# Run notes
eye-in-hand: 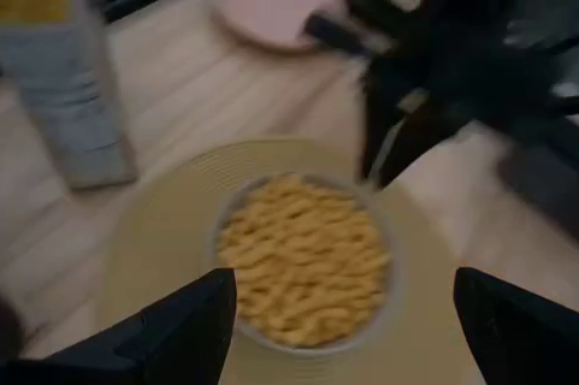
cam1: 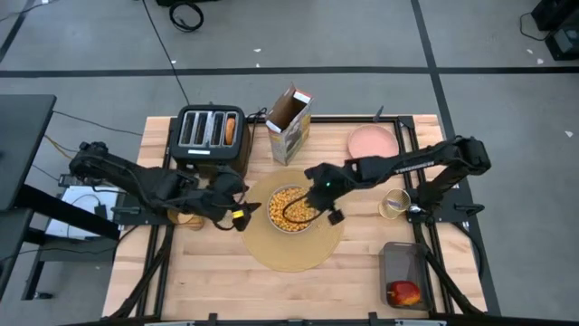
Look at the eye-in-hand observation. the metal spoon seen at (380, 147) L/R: right
